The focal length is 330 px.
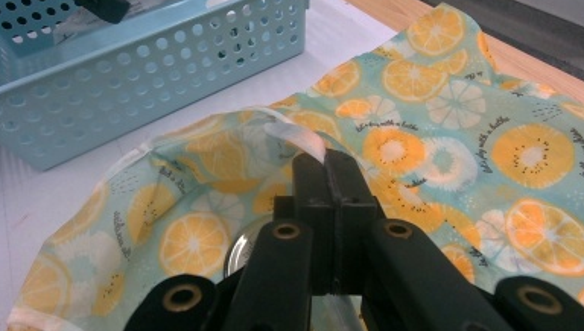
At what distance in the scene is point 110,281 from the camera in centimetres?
19.1

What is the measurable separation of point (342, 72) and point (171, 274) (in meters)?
0.216

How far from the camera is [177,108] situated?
0.302 meters

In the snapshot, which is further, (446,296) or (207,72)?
(207,72)

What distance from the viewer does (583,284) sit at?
0.191m

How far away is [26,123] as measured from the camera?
0.233 meters

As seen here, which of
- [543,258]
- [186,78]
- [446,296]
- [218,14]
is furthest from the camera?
[186,78]

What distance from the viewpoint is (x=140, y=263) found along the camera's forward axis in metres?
0.215

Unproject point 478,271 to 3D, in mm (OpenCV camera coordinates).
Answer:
(112, 64, 199)

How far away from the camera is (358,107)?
28.4cm

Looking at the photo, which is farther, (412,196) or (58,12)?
(58,12)

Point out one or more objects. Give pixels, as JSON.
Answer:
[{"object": "citrus-print cloth bag", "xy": [289, 132]}]

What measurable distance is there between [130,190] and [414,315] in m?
0.196

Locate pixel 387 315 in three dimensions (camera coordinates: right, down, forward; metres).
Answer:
(0.019, 0.030, 0.068)

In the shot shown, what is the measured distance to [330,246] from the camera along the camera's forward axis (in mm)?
83

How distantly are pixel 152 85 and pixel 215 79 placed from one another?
5.7cm

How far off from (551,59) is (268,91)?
1413 mm

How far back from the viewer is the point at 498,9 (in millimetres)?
1436
